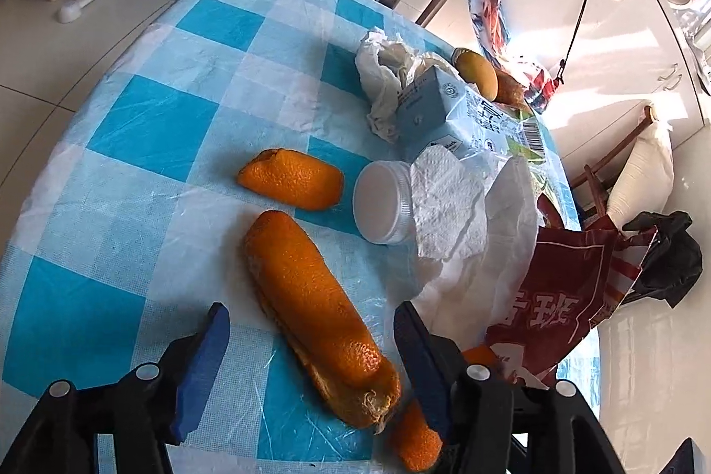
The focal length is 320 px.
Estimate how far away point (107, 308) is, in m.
0.11
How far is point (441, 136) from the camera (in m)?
0.17
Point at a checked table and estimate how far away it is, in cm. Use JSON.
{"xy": [128, 138], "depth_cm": 13.7}
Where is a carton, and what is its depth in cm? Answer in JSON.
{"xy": [437, 106], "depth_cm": 16.5}
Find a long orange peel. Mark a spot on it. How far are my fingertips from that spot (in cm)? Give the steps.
Where the fingertips would meet: pixel (309, 310), depth ≈ 13.1 cm
Long orange peel: pixel (317, 315), depth ≈ 12.3 cm
Forward = object depth - fingertip depth = 12.3 - 13.1 = -0.8 cm
Right of the fingertips ≈ 0.3 cm
Down from the fingertips ≈ 0.0 cm
Straight-line distance = √(forward² + right² + down²) = √((-0.8)² + 0.3² + 0.0²) = 0.9 cm
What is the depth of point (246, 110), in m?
0.17
